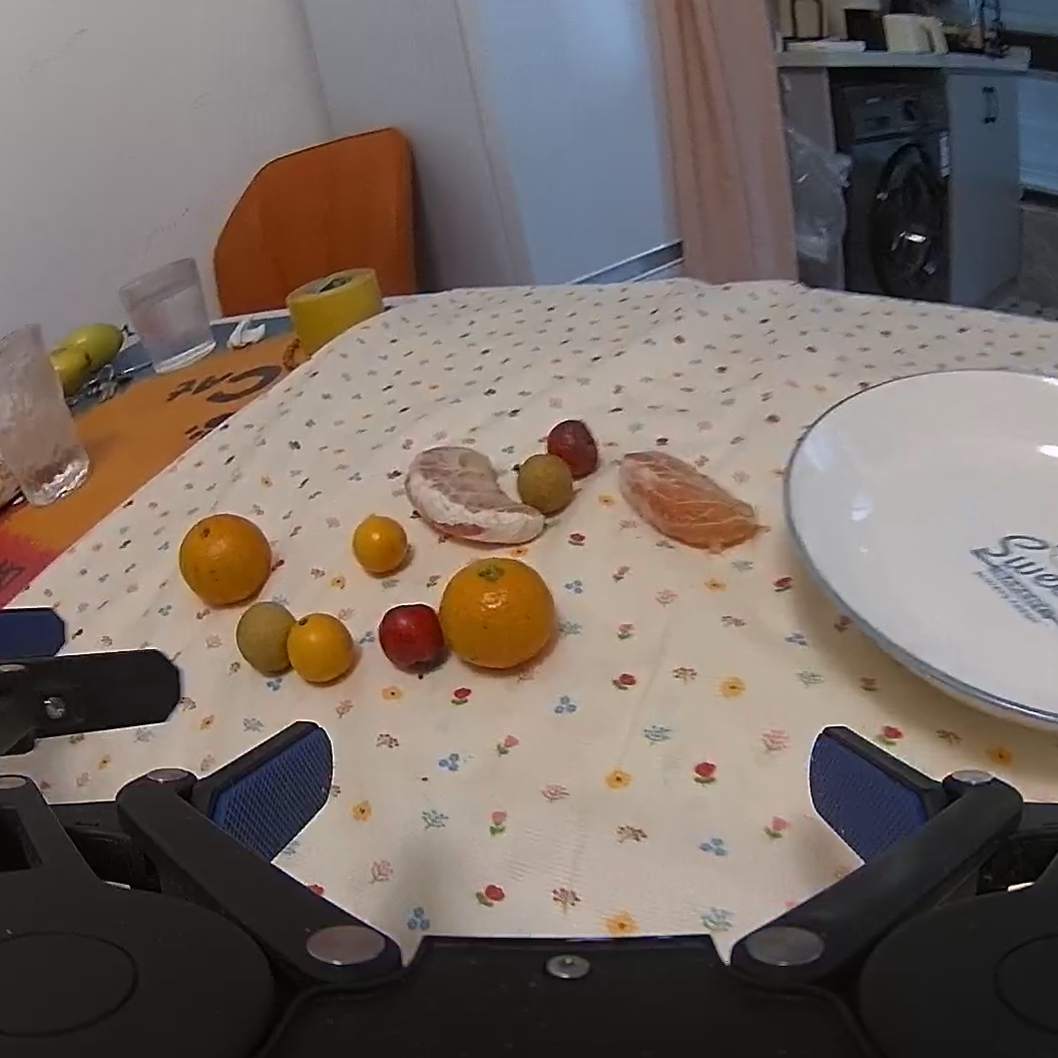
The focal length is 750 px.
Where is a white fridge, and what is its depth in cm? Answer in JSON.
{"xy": [487, 23], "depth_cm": 84.1}
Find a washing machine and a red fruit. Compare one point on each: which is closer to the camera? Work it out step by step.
Washing machine: pixel (888, 126), depth ≈ 145.3 cm
Red fruit: pixel (409, 633), depth ≈ 25.8 cm
Compare the depths: 25.8 < 145.3
Closer: red fruit
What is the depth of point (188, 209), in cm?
114.5
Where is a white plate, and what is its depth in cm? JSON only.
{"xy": [1038, 543], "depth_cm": 25.4}
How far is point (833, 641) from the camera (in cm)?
24.2
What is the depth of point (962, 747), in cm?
19.7
